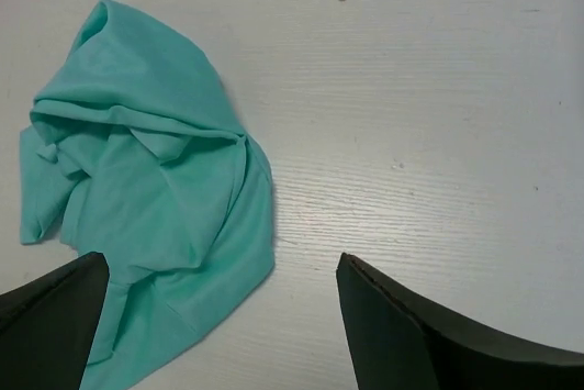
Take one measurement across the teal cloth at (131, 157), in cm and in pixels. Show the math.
True size ≈ 28.6 cm
Opposite edges: (90, 14), (187, 349)
Apparent size = √((187 − 90)² + (349 − 14)²) = 349 px
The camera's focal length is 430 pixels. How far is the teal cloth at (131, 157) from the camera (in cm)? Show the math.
Depth = focal length × true size / apparent size = 430 × 28.6 / 349 = 35.2 cm
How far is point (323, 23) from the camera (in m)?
0.365
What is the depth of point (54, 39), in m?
0.445
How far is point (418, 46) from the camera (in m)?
0.339
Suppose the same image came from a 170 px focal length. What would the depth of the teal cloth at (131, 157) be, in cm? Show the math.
Depth = focal length × true size / apparent size = 170 × 28.6 / 349 = 13.9 cm
